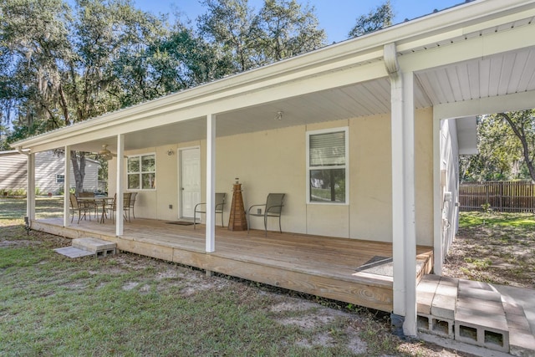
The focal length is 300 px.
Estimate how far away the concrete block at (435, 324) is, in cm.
250.2
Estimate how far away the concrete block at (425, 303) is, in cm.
261.9
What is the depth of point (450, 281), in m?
3.220
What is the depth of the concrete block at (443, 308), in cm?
251.2
